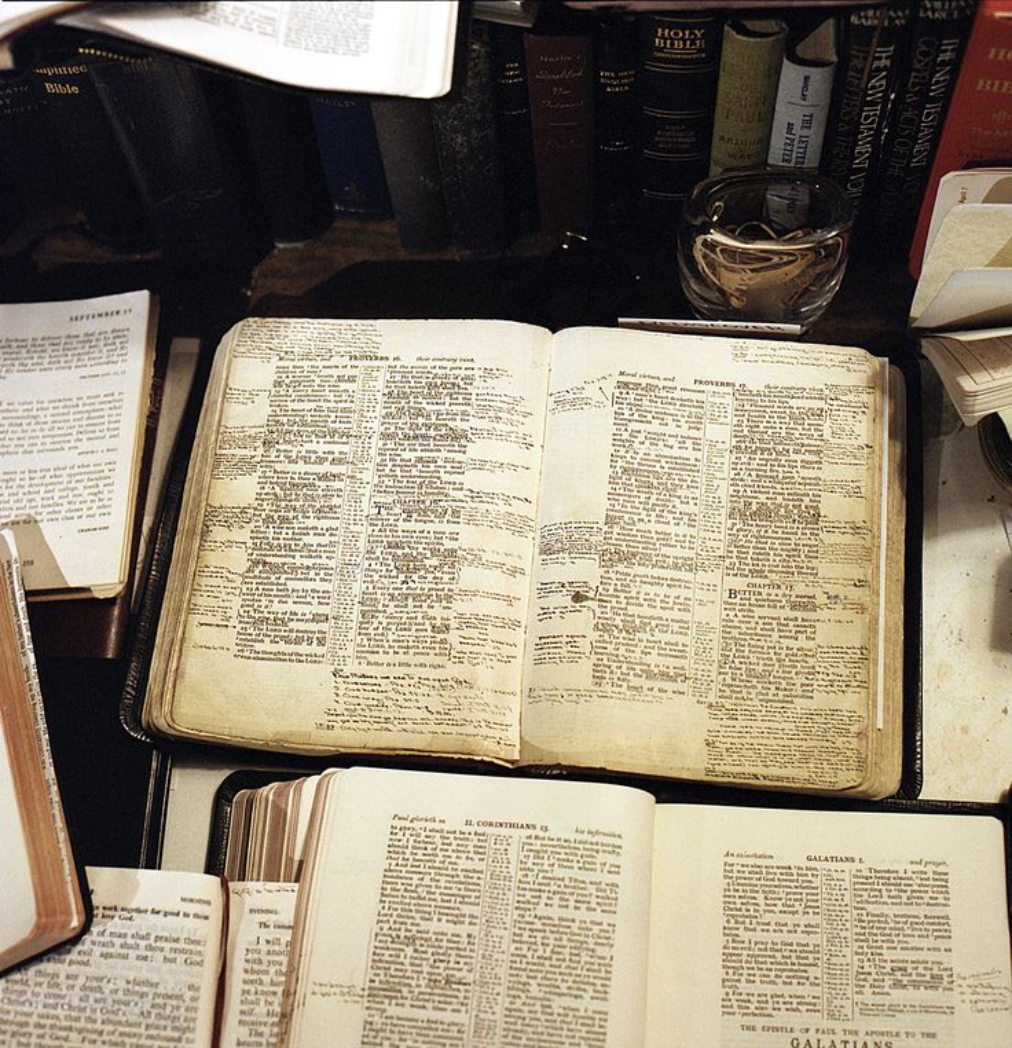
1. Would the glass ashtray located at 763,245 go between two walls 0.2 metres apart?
yes
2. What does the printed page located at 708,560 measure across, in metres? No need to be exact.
roughly 0.16 metres
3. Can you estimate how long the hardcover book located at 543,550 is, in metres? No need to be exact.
roughly 0.34 metres
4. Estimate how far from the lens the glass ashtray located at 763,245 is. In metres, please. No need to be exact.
roughly 0.74 metres
